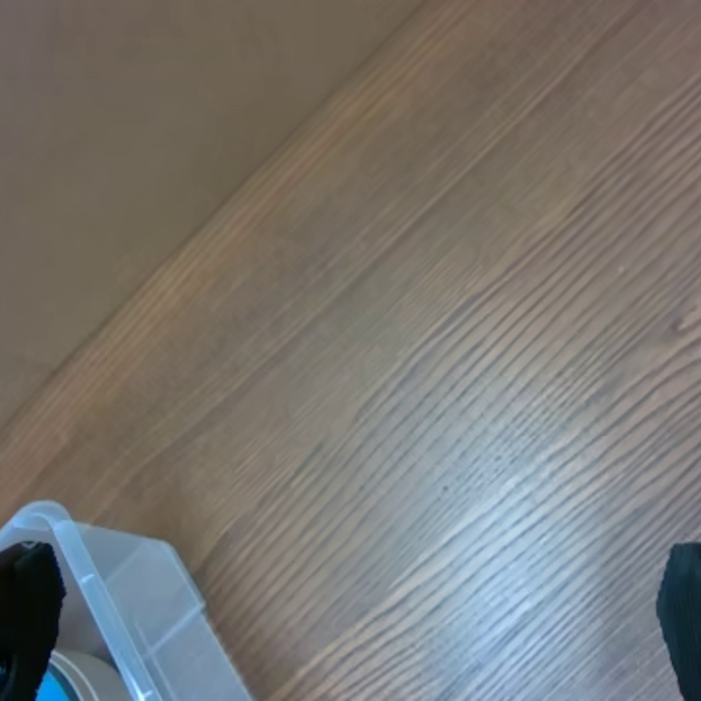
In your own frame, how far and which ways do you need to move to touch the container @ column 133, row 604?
14.2 cm to the left, 24.8 cm down, 22.7 cm forward
